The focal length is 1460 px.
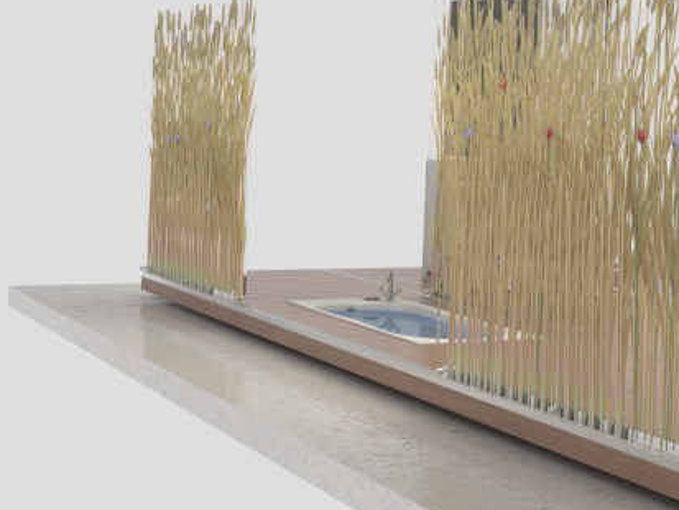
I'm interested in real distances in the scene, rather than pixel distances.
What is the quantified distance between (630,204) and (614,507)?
970mm

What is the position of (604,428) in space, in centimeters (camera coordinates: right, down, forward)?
(89, 58, 490)

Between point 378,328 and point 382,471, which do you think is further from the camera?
point 378,328

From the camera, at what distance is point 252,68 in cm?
824

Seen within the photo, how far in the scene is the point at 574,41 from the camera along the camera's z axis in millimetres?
5035

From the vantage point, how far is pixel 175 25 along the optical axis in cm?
931

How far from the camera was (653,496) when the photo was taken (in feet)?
15.7

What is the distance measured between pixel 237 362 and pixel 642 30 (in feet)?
10.9

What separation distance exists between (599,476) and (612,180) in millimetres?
1040

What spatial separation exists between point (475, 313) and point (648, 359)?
116 cm

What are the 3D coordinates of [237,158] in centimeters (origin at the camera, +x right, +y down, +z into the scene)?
(-56, -54, 826)

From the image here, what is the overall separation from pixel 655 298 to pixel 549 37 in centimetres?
112

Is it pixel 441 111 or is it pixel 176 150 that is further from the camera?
pixel 176 150

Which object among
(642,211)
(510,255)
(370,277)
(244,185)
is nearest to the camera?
(642,211)

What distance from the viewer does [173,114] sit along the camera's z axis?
30.6 feet

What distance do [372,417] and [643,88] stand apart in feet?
6.64

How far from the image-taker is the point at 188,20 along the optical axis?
906 centimetres

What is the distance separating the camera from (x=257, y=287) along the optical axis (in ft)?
30.2

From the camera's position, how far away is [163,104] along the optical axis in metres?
9.52

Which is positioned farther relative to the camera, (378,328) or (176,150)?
(176,150)

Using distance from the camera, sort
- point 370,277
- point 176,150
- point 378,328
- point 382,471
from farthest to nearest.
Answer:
point 370,277 > point 176,150 > point 378,328 > point 382,471

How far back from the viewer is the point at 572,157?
5056mm

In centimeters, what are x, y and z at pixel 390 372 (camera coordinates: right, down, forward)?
(23, 51, 648)
